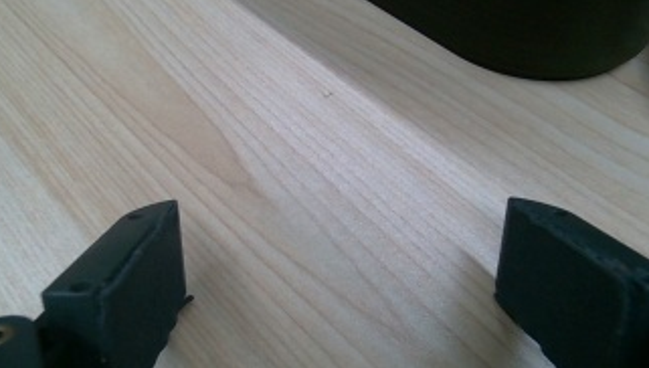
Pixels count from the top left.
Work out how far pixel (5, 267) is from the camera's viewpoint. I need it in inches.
The camera is 4.0 inches from pixel (5, 267).
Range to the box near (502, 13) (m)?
Somewhere near 0.125 metres.
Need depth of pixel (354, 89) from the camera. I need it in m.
That's 0.136 metres.
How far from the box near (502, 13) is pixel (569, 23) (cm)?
Roughly 1.7 centimetres in a straight line.
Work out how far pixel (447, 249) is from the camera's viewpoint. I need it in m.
It's roughly 0.110 metres from the lens.
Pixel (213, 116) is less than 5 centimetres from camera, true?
no
